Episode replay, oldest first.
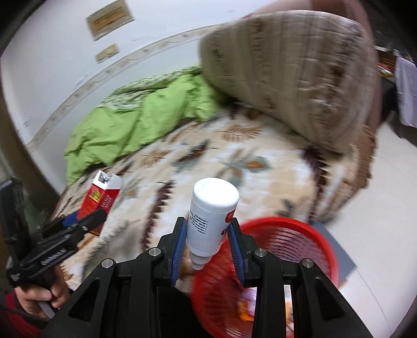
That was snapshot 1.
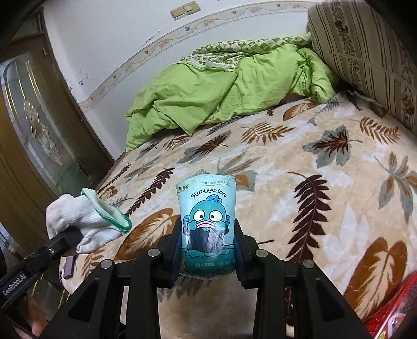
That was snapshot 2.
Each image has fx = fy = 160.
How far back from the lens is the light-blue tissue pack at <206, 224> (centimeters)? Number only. 9.9
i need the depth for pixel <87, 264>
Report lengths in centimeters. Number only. 27.9
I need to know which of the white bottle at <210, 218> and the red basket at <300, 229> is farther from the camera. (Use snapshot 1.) red basket
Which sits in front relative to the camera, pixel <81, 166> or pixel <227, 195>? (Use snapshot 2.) pixel <227, 195>
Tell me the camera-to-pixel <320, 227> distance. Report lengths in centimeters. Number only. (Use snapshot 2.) 15.9
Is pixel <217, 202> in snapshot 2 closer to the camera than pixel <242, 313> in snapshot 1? Yes
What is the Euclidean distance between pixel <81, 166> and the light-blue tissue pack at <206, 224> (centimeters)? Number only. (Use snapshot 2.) 119.1
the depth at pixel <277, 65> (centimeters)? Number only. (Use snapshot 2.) 45.7
